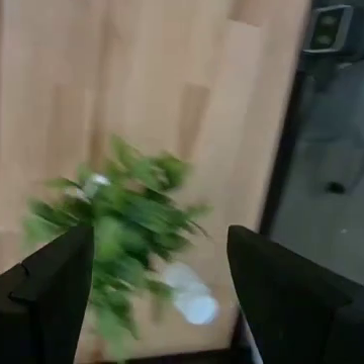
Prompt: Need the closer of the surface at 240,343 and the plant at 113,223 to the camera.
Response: The plant at 113,223.

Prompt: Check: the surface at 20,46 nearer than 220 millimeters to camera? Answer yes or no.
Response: No.

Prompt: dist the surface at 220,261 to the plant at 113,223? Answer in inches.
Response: Around 10.1 inches.

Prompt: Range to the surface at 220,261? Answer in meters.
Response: Around 0.443 meters.

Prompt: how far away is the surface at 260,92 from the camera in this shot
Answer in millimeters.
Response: Around 398 millimeters.

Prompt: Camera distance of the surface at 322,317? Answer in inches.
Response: Around 2.6 inches.

